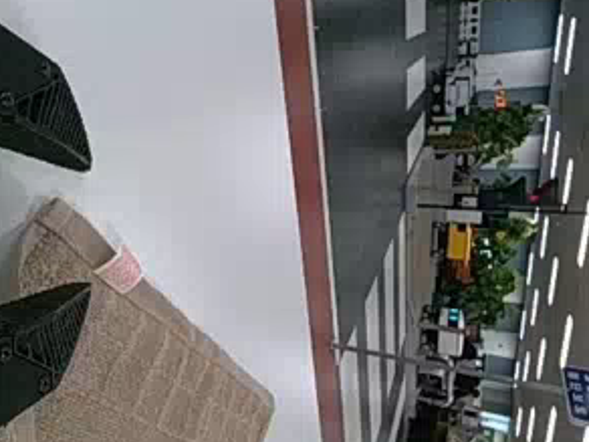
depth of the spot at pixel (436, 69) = 9.0 metres
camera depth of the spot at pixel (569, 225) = 9.1 metres
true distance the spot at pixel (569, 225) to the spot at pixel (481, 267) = 2.4 metres
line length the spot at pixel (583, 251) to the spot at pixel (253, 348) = 8.9 metres
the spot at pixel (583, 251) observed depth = 7.8 metres
